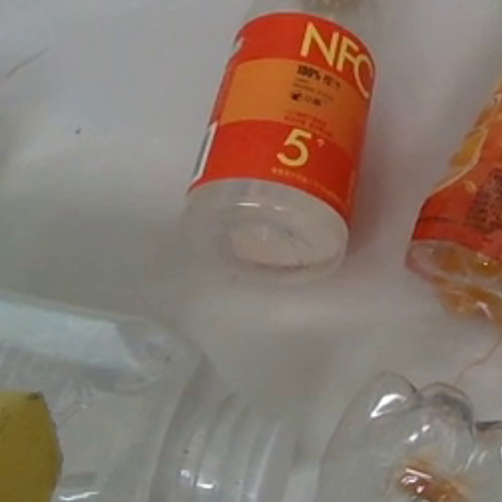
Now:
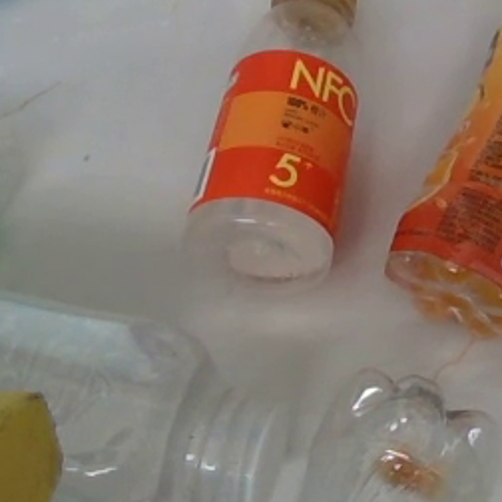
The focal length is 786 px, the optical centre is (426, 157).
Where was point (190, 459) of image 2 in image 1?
[185, 475]
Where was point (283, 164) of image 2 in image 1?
[293, 140]
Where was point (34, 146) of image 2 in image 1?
[21, 118]
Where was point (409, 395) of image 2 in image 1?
[433, 403]
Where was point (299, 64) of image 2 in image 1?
[311, 29]
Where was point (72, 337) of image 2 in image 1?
[52, 337]
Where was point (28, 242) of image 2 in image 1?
[13, 223]
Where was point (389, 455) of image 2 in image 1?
[411, 476]
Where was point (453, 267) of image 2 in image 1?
[483, 260]
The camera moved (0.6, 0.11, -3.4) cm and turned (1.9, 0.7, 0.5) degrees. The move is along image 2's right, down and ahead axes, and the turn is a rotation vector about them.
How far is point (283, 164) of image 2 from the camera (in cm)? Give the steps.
In image 1: (293, 140)
Lens distortion: small
Without the rotation = (293, 140) rotated by (-1.9, -0.7, -0.5) degrees = (283, 167)
Shift in y = 167 - 164 = 3 px, too small to triangulate
Depth ≈ 29.7 cm
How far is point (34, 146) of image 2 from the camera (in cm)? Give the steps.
In image 1: (21, 118)
Lens distortion: small
Without the rotation = (21, 118) rotated by (-1.9, -0.7, -0.5) degrees = (9, 148)
Shift in x = 9 - 34 = -25 px
Pixels from centre = 9 - 426 = -417 px
Depth = (focal length · move right - pixels from centre · move ahead) / shift = (786 · 0.6 - (-417) · (-3.4)) / (-25) = (471.6 - 1417.8) / (-25) = -946.2 / (-25) = 37.8 cm
